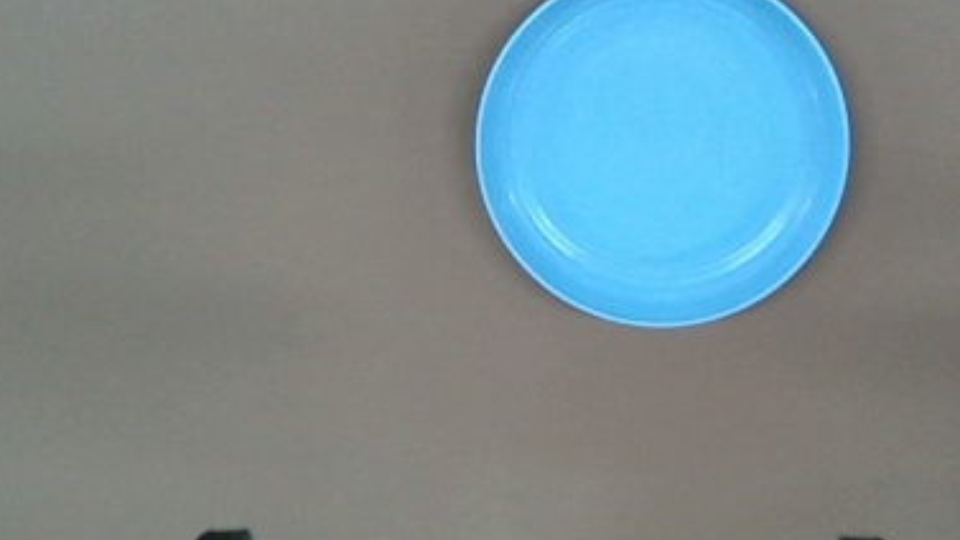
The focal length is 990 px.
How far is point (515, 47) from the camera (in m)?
0.52
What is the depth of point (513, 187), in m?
0.54
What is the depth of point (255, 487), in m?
0.60
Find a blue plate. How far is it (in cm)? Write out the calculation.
Position in the image: (665, 143)
Edge pixels: (474, 145), (851, 145)
Span in the image = 851 − 474 = 377 px
Physical span ≈ 20.1 cm
Distance from the camera = focal length × physical span ÷ span in the image = 990 × 20.1 ÷ 377 = 52.8 cm
